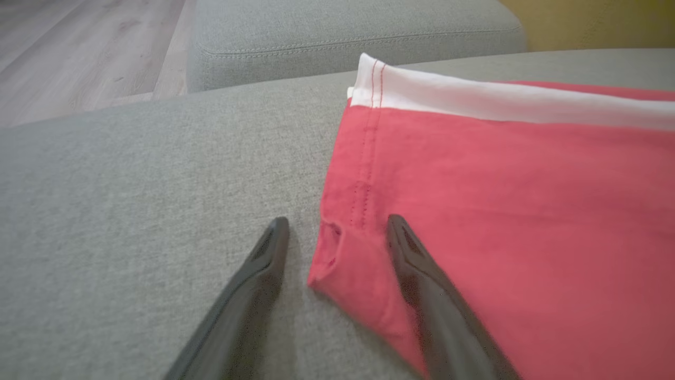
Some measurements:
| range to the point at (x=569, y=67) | 22 cm |
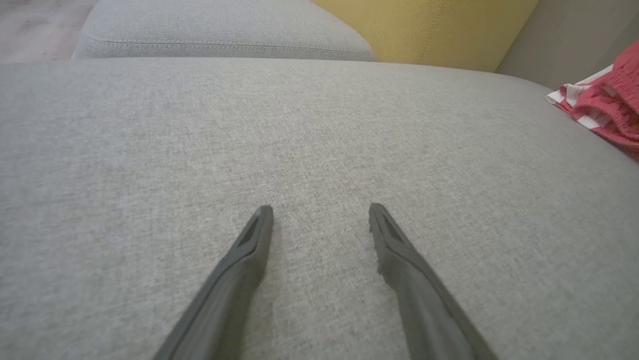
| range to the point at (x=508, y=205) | 14 cm |
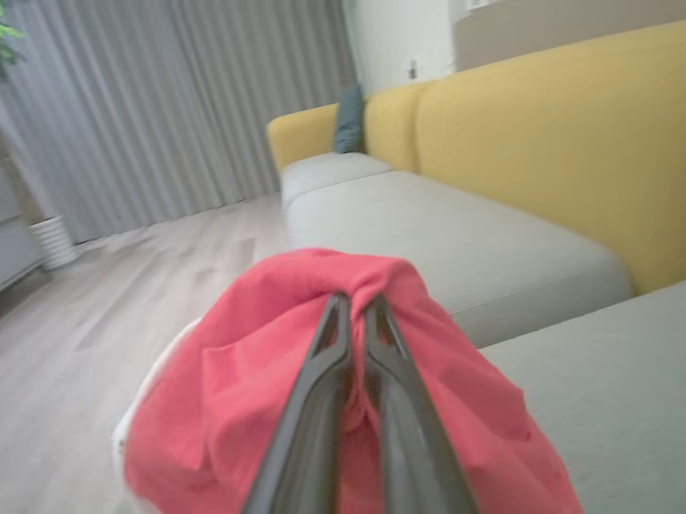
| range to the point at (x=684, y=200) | 51 cm |
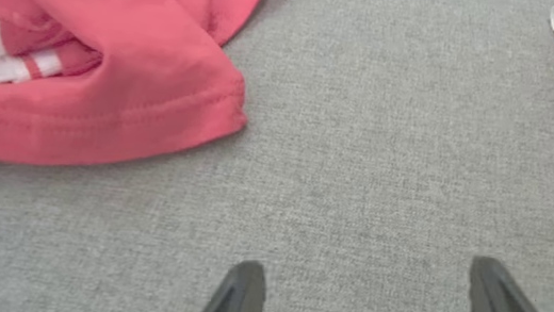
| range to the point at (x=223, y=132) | 19 cm |
